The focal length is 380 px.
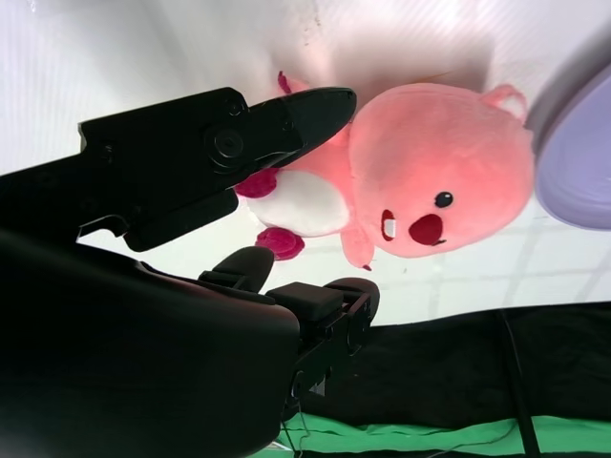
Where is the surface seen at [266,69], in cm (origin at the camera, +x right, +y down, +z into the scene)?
(-2.6, -10.2, 23.5)

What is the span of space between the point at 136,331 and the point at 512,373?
34.70 inches

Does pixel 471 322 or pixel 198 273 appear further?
pixel 471 322

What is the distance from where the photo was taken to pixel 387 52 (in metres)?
0.222

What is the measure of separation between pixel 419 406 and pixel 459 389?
0.095m

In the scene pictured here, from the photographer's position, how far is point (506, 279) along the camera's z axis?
42.4 cm

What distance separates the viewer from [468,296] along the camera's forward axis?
46.0 centimetres

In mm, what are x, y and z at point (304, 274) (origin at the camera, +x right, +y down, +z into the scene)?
(-5, 49, 434)

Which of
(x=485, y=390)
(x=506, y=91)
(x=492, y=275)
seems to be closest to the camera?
(x=506, y=91)

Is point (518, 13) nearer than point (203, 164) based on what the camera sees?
No

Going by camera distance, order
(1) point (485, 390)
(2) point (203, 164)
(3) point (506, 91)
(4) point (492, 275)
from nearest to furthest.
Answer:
(2) point (203, 164), (3) point (506, 91), (4) point (492, 275), (1) point (485, 390)

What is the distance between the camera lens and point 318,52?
224 mm

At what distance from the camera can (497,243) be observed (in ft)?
1.216

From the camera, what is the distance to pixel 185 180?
3.18 inches

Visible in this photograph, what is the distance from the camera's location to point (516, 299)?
46.1 cm

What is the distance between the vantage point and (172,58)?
232 mm

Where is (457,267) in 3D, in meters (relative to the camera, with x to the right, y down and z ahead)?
(0.163, 0.039, 0.408)

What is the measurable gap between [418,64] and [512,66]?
0.184ft

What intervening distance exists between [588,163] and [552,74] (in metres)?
0.088

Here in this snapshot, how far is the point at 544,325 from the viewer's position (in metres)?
0.786

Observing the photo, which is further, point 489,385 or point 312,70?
point 489,385

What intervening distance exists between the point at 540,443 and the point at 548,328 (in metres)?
0.221

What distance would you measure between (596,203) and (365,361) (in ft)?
2.288
